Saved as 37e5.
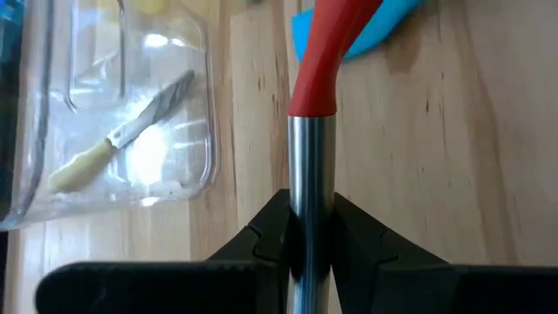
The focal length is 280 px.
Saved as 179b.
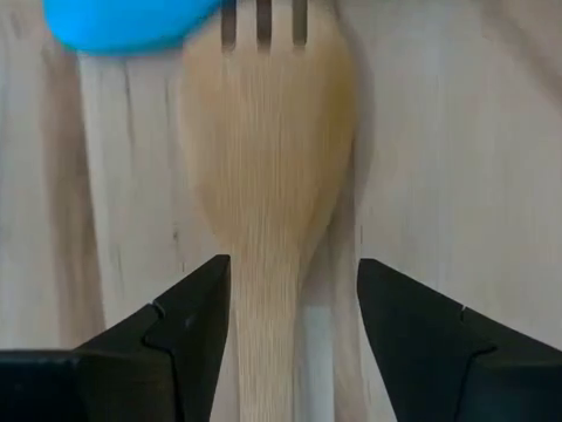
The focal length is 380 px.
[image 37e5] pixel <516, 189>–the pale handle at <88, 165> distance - 33.6 centimetres
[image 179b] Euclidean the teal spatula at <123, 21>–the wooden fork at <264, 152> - 6.7 centimetres
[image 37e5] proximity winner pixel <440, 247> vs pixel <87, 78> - pixel <440, 247>
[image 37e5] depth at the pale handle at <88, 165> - 28.1 centimetres
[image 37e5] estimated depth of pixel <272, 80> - 18.5 centimetres
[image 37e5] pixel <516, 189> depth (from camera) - 11.8 centimetres
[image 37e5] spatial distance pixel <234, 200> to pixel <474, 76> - 15.0 centimetres
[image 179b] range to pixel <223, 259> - 10.4 centimetres
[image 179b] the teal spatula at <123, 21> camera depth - 13.0 centimetres
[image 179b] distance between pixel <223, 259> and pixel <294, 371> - 7.0 centimetres
